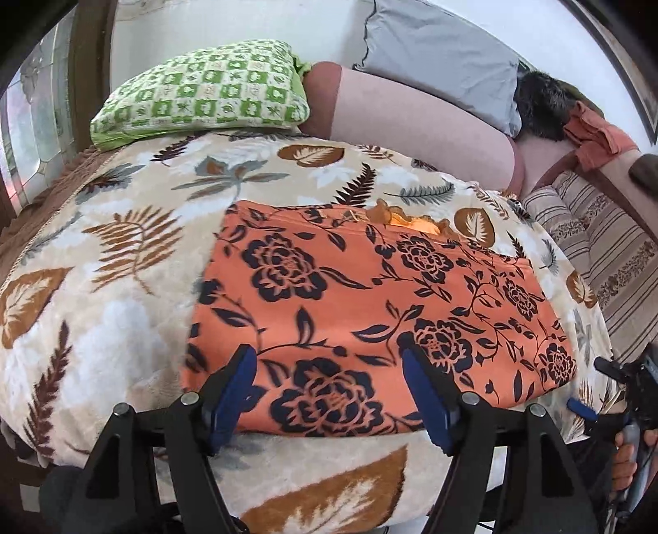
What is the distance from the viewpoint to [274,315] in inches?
7.30

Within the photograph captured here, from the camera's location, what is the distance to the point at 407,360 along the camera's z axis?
106mm

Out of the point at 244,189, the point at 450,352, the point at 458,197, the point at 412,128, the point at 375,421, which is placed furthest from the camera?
the point at 412,128

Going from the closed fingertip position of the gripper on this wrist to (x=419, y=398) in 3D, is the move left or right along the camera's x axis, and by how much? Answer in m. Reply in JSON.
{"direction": "right", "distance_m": 0.036}

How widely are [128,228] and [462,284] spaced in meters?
0.410

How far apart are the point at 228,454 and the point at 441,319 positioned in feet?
0.691

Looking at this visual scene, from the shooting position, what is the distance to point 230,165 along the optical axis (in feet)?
1.206

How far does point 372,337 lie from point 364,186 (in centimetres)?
30.7

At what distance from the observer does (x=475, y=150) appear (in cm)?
59.2

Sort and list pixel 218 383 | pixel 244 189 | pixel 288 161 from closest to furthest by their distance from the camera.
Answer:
pixel 218 383, pixel 244 189, pixel 288 161

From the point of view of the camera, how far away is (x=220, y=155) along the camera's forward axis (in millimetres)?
375

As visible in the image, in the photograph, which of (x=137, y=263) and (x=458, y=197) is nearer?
(x=137, y=263)

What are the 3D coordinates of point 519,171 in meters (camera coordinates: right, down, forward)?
(0.672, -0.389, 0.628)

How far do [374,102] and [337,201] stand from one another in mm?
399

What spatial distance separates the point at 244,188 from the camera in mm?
331

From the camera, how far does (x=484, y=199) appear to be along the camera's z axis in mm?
534

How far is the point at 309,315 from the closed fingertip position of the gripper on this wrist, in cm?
6.5

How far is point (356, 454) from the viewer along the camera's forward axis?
155 millimetres

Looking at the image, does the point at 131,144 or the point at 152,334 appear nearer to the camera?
the point at 152,334

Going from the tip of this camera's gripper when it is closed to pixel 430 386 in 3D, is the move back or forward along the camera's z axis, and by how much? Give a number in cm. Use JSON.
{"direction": "back", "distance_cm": 5.1}

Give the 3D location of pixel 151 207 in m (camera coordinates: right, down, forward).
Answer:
(-0.234, -0.100, 0.266)

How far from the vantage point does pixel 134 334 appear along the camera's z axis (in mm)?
155

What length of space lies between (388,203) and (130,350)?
1.312 ft

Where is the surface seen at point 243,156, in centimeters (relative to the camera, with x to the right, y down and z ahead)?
(-15.1, -22.5, 39.5)

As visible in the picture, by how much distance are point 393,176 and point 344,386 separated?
17.60 inches

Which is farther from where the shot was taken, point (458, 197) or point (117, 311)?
point (458, 197)

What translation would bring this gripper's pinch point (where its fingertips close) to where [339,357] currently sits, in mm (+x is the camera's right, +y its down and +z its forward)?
(9, 19, 44)
